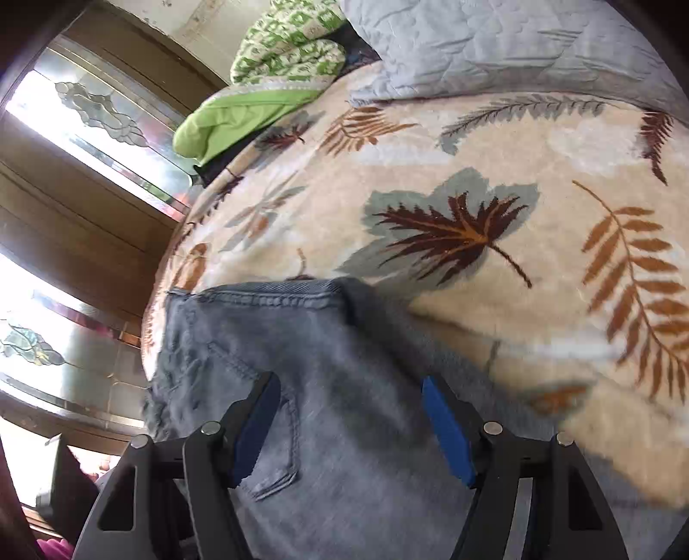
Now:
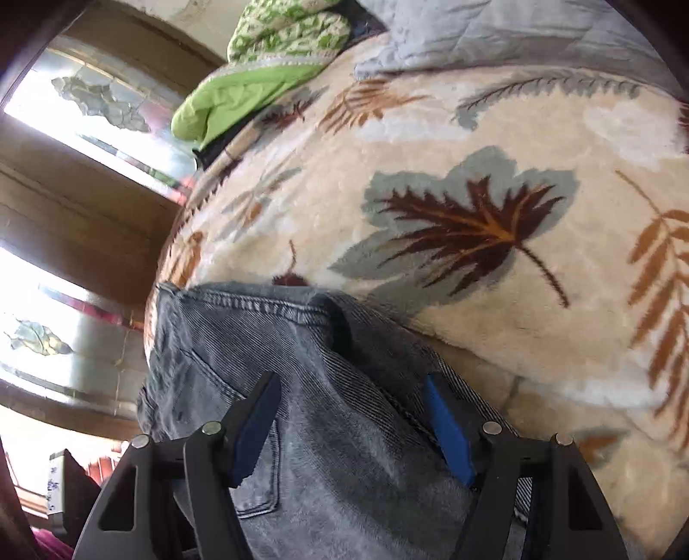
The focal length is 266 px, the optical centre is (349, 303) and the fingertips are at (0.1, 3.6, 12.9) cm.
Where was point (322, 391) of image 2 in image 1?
[337, 366]
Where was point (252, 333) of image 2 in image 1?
[270, 325]
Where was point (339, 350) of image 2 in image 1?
[355, 327]
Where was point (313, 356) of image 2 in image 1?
[330, 336]
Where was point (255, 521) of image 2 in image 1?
[272, 499]
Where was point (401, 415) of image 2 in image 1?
[406, 375]
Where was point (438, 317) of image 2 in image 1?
[429, 301]
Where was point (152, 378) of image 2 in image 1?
[161, 378]
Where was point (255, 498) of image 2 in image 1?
[274, 474]
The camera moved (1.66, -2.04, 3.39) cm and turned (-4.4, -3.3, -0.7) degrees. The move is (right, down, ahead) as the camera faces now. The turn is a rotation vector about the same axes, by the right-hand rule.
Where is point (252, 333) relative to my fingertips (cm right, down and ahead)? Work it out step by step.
Same point in image 1: (270, 325)
Lens distortion: too large to triangulate
Estimated depth ≈ 16.5 cm
Right of the camera ≈ -6.4 cm
Down from the camera ≈ 2.0 cm
Offset = (right, down, depth) − fingertips = (-6.4, 2.0, 16.5) − (0.1, 3.6, 12.9) = (-6.5, -1.6, 3.6) cm
Between the fingers? no
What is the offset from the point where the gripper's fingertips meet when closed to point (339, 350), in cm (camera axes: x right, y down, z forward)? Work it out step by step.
Same point in image 1: (355, 327)
Lens distortion: small
Corrected for the turn = (355, 327) rotated by (4.4, 3.3, 0.7) degrees = (370, 307)
Disparity in y = 307 − 350 = -43 px
Pixels from centre = 307 − 303 = 4 px
Depth = (focal length × move down − pixels from centre × move ahead) ÷ disparity = (266 × (-2.04) − 4 × 3.39) ÷ (-43) = (-542.64 − 13.56) ÷ (-43) = -556.2 ÷ (-43) = 12.9 cm
Right of the camera = (x − centre x) × depth ÷ focal length = (339 − 349) × 12.9 ÷ 266 = -0.5 cm
Down from the camera = (y − centre y) × depth ÷ focal length = (350 − 303) × 12.9 ÷ 266 = 2.3 cm
Offset = (right, down, depth) − fingertips = (-0.5, 2.3, 12.9) − (0.1, 3.6, 12.9) = (-0.6, -1.3, 0.0) cm
Between the fingers? maybe
